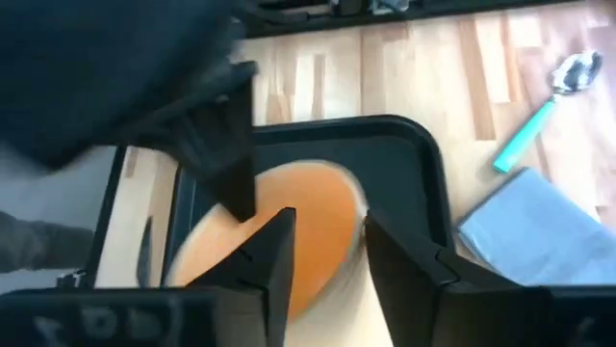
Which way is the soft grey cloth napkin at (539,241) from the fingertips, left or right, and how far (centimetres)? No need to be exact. right by 24
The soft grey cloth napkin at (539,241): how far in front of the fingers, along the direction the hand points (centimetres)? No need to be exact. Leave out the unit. 20
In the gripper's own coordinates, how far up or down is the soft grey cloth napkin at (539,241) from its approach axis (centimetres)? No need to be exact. down by 13
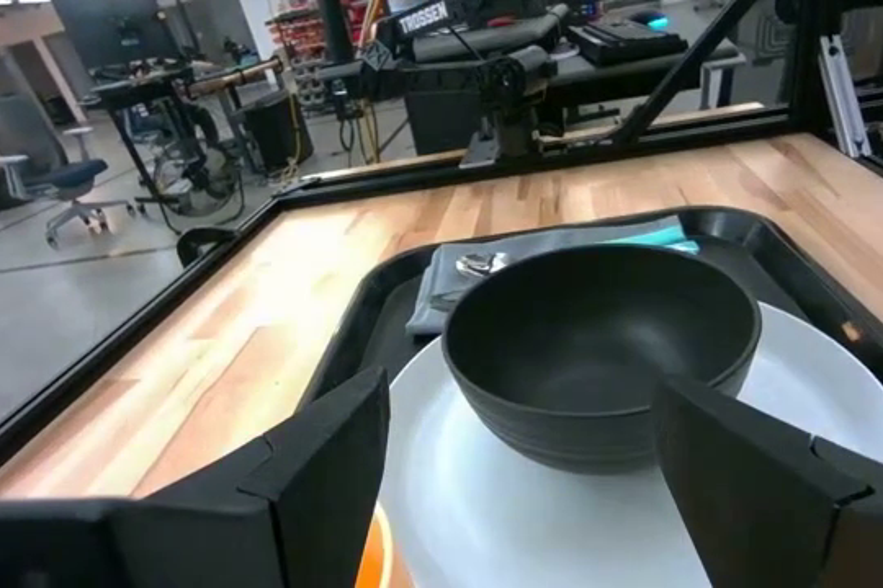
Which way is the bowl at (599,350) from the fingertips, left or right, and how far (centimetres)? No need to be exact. right by 7
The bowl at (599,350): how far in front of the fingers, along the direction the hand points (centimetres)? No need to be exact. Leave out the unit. 21
